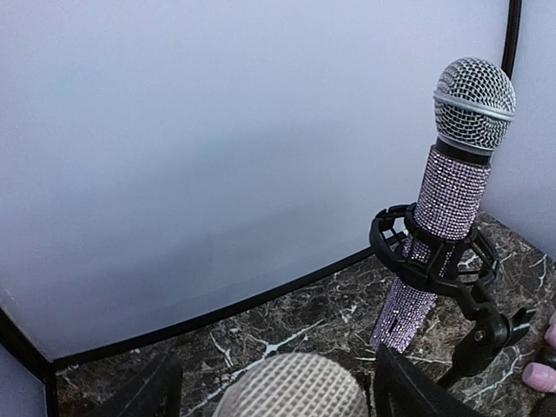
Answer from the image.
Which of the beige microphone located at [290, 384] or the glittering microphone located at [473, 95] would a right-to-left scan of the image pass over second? The beige microphone
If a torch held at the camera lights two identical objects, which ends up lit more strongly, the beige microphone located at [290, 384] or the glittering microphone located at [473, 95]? The beige microphone
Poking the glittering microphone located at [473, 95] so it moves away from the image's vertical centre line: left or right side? Left
